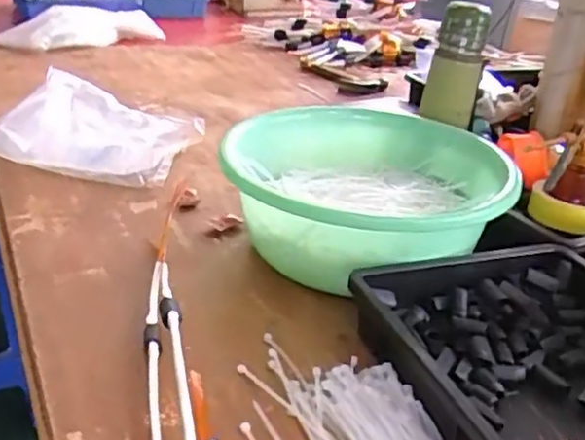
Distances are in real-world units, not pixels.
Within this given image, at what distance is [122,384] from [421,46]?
1.221 m

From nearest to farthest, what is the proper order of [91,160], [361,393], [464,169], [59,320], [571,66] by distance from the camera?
[361,393] → [59,320] → [464,169] → [91,160] → [571,66]

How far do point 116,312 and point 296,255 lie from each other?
182 mm

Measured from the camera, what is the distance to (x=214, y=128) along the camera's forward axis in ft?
3.702

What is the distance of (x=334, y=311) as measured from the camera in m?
0.659

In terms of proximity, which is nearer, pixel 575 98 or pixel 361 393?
pixel 361 393

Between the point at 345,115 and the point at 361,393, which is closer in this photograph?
the point at 361,393

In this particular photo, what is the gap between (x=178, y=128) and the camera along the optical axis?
98.5 centimetres

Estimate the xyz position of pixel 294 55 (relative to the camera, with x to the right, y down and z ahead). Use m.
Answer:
(0.004, -0.354, 1.442)

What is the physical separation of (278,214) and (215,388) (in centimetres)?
16.4

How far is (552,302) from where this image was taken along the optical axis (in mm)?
643

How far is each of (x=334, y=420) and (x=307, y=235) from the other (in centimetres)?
17.6

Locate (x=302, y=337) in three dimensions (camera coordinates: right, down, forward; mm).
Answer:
(9, 106, 613)

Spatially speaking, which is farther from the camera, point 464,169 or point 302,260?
point 464,169

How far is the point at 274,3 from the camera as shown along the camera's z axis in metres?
2.052

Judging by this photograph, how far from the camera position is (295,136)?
844 millimetres

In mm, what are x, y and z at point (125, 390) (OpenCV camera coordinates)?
(-132, 135, 533)

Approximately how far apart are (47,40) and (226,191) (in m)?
0.718

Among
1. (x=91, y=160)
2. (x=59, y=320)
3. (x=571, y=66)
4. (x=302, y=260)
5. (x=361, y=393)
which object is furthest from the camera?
(x=571, y=66)

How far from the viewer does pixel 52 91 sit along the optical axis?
0.919 m

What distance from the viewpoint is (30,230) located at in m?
0.745

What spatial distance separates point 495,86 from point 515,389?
0.680 meters

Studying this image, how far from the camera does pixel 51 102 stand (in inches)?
36.39
